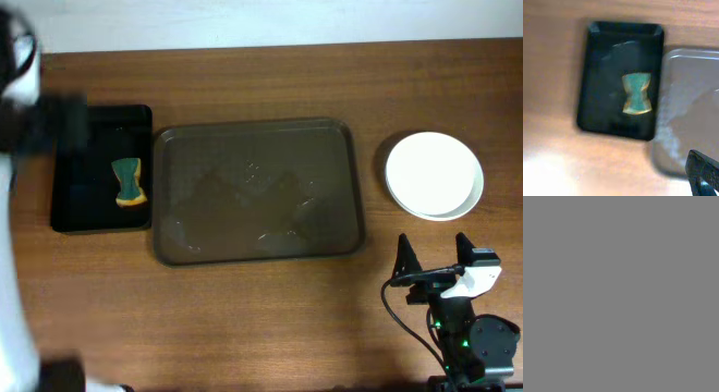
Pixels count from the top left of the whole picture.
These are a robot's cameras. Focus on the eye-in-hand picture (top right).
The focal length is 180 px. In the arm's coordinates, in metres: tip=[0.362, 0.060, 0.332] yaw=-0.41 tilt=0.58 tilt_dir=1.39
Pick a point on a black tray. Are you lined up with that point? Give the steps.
Black tray: at (605, 81)
Going straight down, the gripper lands at: (621, 127)
Offset right in the picture ~ -0.037 m
Offset up in the picture ~ 0.111 m
Picture right, in the arm's axes = (cos(yaw), sin(yaw)) = (cos(-0.41), sin(-0.41)) = (0.917, -0.399)
Picture up, in the arm's axes = (-sin(yaw), cos(yaw)) = (0.399, 0.917)
Move = offset right * picture right + offset up * picture up = -0.037 * (0.917, -0.399) + 0.111 * (0.399, 0.917) = (0.010, 0.117) m
Goal = tip + move = (0.362, 0.060) + (0.010, 0.117) = (0.372, 0.177) m
Distance to move = sqrt(0.010**2 + 0.117**2) = 0.117 m
Lined up (within 0.02 m)? 0.117 >= 0.02, so no
